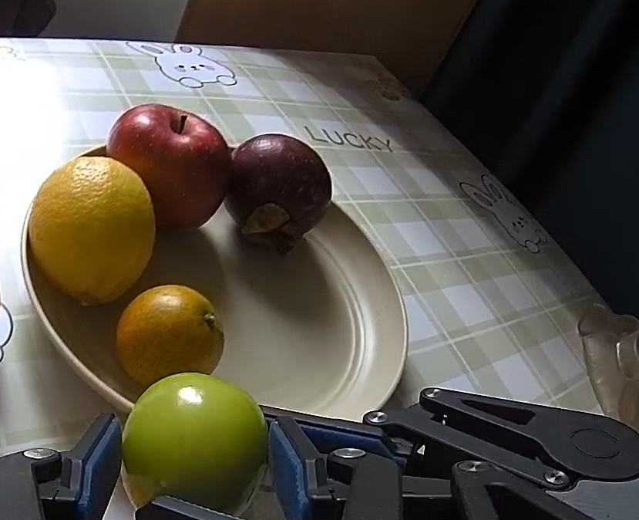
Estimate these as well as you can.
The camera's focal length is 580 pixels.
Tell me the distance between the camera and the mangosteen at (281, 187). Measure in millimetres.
Roughly 284 mm

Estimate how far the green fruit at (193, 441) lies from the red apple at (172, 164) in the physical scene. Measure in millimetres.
Roughly 159 mm

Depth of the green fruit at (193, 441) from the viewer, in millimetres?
Roughly 126 mm

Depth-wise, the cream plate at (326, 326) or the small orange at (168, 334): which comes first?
The small orange

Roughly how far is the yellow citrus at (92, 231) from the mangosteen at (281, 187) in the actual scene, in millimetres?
Roughly 103 mm

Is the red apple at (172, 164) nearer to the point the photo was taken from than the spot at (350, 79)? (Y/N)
Y

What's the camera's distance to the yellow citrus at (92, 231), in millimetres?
Roughly 213 mm

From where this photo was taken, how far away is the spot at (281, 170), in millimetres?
Roughly 285 mm

